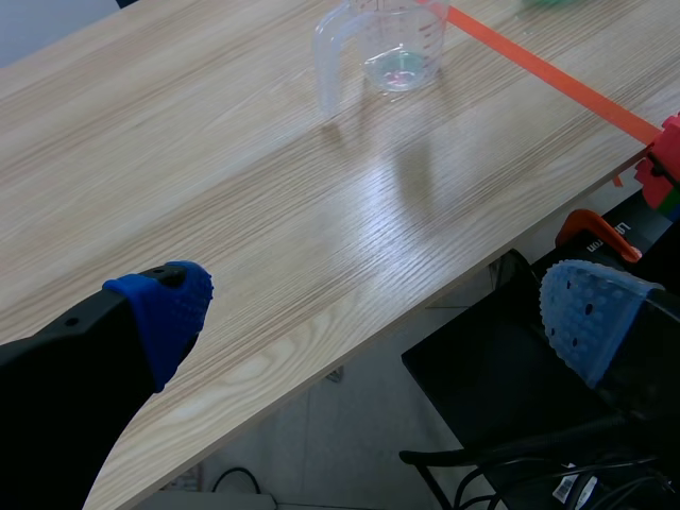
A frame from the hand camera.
**Question:** Next: the surface at column 357, row 366 or the surface at column 661, row 28, which is closer to the camera? Reply in plain English.
**Answer:** Between the surface at column 357, row 366 and the surface at column 661, row 28, the one that comes first in depth is the surface at column 661, row 28.

**Question:** Check which of the surface at column 353, row 258 and the surface at column 639, row 358 is farther from the camera. Reply in plain English.
**Answer:** Ranking the surface at column 353, row 258 and the surface at column 639, row 358 by depth, the farther comes out as the surface at column 353, row 258.

**Question:** How far off is the surface at column 274, row 64 from whoever took this picture? A rough figure will do. Reply in plain English.
**Answer:** The range from the camera to the surface at column 274, row 64 is 45 centimetres.

**Question:** How far is the surface at column 274, row 64 to the surface at column 639, row 358? A rough figure will do. Reply in plain English.
**Answer:** A string stretched from the surface at column 274, row 64 to the surface at column 639, row 358 would measure 46 centimetres.

**Question:** Distance of the surface at column 651, row 231 from the lens? A rough figure will do. Reply in plain English.
**Answer:** From the viewpoint of this photo, the surface at column 651, row 231 is 51 centimetres away.

**Question:** What's the range from the camera to the surface at column 504, row 423? A rough figure will do. Reply in plain English.
**Answer:** The camera sees the surface at column 504, row 423 at a depth of 45 centimetres.

**Question:** Give the 3D distance separating the surface at column 661, row 28 and the surface at column 651, row 231. A rough figure will do. Reply in plain English.
**Answer:** The distance from the surface at column 661, row 28 to the surface at column 651, row 231 is 23 centimetres.

